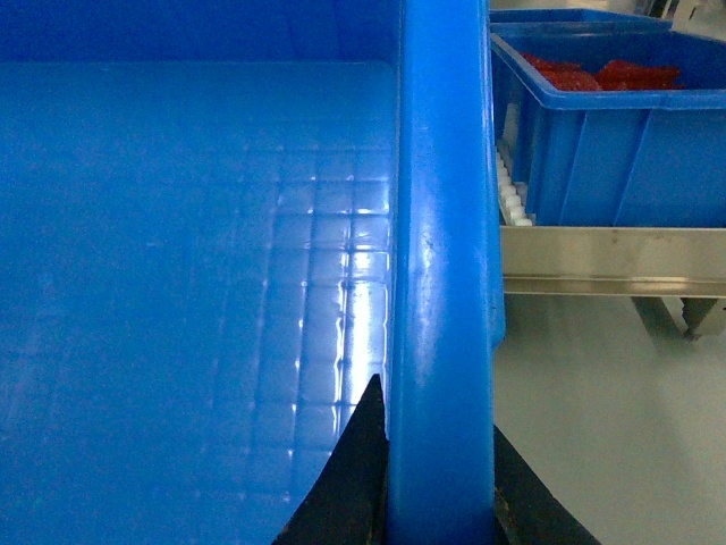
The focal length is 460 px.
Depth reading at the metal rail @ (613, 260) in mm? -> Roughly 571 mm.
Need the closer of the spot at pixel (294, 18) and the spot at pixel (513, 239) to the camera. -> Going with the spot at pixel (294, 18).
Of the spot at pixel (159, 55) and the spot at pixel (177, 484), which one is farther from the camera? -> The spot at pixel (159, 55) is farther.
